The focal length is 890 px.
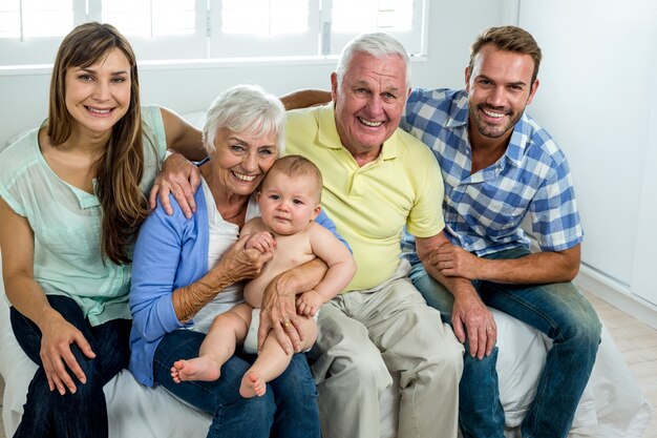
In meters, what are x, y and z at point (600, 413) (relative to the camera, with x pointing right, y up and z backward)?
(0.73, -0.52, -2.38)

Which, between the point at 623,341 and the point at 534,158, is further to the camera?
the point at 623,341

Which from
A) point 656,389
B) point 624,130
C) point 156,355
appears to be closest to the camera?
point 156,355

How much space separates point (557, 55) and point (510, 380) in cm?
188

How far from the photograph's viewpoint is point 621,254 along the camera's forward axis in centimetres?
333

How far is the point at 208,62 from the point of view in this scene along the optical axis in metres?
3.63

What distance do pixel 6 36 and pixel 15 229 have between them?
173 centimetres

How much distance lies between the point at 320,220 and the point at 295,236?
105mm

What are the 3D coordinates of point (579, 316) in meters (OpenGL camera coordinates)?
(0.62, -0.24, -2.19)

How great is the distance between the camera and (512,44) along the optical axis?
2246mm

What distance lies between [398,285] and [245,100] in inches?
25.2

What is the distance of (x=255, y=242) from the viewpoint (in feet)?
6.25

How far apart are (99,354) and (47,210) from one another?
0.34m

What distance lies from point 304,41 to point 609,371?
206 cm

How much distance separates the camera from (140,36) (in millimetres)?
3611

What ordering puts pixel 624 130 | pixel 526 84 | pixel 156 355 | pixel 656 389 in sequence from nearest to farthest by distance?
pixel 156 355 < pixel 526 84 < pixel 656 389 < pixel 624 130

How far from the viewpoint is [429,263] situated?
233cm

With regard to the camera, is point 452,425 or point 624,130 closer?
point 452,425

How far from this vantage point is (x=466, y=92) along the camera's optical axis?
2.40 meters

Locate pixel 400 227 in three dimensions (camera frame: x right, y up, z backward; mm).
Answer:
(184, -22, -2275)

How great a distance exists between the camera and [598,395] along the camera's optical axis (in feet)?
7.77

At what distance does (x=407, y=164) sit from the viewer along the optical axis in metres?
2.26

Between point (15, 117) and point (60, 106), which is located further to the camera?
point (15, 117)
